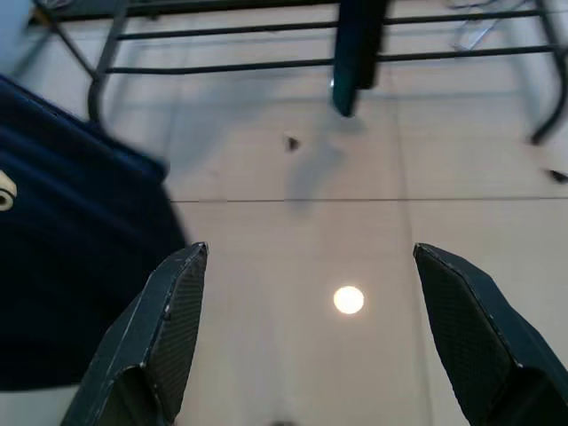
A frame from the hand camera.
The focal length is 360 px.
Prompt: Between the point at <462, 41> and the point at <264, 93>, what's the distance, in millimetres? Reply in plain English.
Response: Measured point to point, the point at <462, 41> and the point at <264, 93> are 473 mm apart.

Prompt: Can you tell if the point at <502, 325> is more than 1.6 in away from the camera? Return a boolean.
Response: True

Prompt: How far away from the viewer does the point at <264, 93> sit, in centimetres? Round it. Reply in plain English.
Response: In camera coordinates, the point at <264, 93> has a depth of 80 cm.

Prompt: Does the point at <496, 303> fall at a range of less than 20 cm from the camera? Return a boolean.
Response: True

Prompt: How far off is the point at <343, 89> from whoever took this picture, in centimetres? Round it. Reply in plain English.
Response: Seen from the camera, the point at <343, 89> lies at a depth of 66 cm.

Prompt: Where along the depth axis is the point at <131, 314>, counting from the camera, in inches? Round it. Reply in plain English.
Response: Measured from the camera, the point at <131, 314> is 3 in away.

